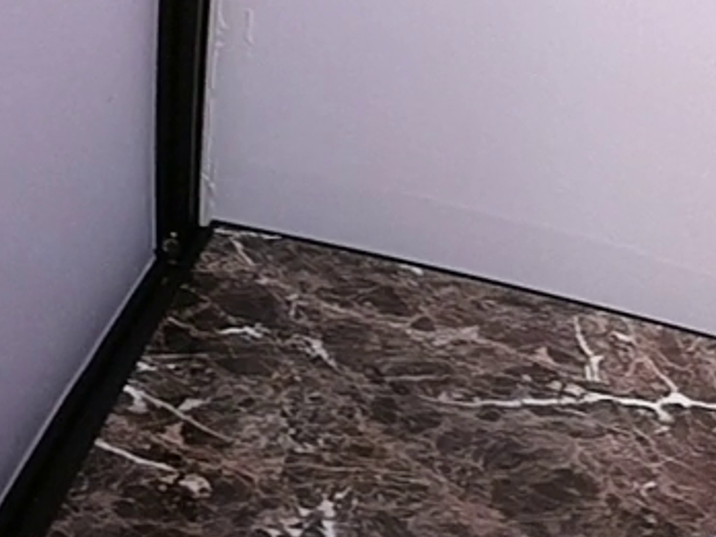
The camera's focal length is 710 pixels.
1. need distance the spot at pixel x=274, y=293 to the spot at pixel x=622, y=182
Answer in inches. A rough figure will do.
11 inches
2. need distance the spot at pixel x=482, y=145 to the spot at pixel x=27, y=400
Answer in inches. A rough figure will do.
14 inches
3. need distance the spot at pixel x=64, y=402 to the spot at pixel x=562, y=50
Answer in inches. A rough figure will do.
16 inches
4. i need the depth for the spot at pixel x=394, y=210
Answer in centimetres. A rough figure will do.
55 centimetres
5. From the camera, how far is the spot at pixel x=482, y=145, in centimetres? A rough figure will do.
51 centimetres
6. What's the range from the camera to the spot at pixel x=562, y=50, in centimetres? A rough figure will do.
47 centimetres
